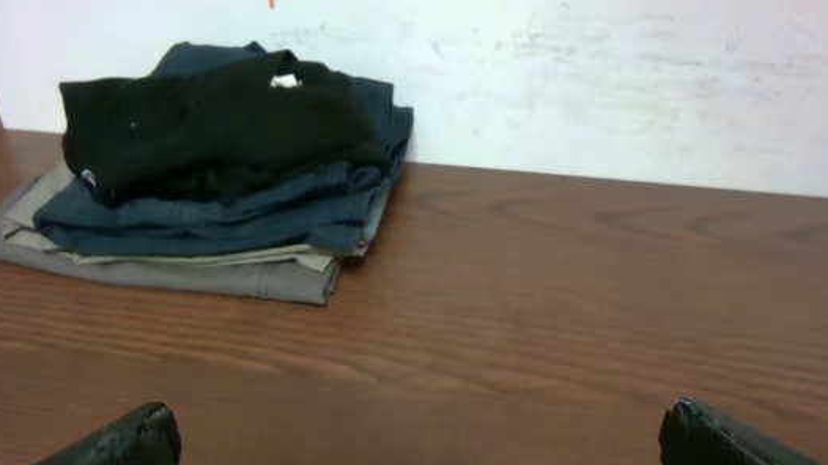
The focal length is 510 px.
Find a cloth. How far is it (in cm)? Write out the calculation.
Position in the image: (155, 126)
Edge pixels: (65, 152), (358, 109)
Size in pixels = √((358 - 65)² + (152 - 109)²) = 296 px
Real size ≈ 22.3 cm
Depth = focal length × real size / size in pixels = 510 × 22.3 / 296 = 38.4 cm
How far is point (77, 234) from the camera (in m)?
0.36
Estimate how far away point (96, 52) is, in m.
0.56
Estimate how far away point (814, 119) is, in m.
0.56
